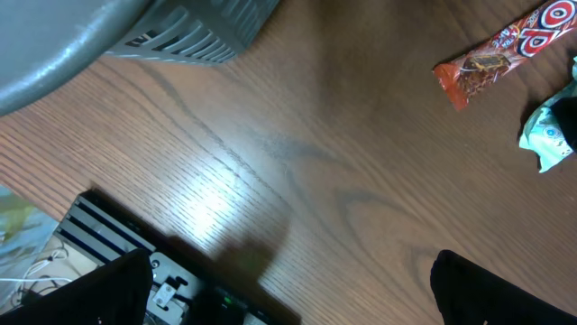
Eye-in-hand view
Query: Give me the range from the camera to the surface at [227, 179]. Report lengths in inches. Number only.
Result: 13.3
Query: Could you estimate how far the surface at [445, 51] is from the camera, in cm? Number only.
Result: 31.1
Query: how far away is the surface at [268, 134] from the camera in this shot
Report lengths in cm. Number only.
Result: 32.8
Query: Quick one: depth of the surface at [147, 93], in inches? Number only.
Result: 12.7
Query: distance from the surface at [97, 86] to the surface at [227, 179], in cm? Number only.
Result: 17.6
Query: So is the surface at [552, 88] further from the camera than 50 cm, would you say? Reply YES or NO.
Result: NO
